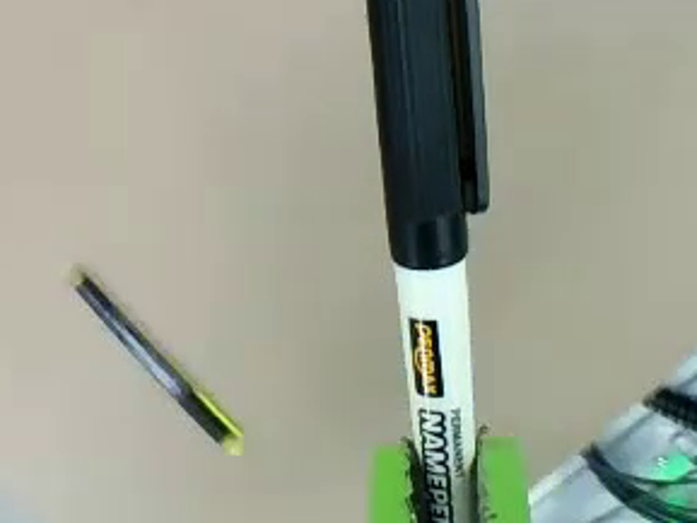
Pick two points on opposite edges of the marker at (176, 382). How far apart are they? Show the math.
Actual size ≈ 13.8 cm
Opposite edges: (72, 278), (243, 449)
Size in pixels = √((243 − 72)² + (449 − 278)²) = 242 px
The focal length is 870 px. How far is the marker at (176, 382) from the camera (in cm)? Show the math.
Depth = focal length × actual size ÷ size in pixels = 870 × 13.8 ÷ 242 = 49.6 cm
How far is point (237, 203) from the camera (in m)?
0.43
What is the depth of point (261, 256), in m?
0.45
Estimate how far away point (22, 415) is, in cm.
50.4
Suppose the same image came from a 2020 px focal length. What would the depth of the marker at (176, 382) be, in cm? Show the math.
Depth = focal length × actual size ÷ size in pixels = 2020 × 13.8 ÷ 242 = 115.2 cm
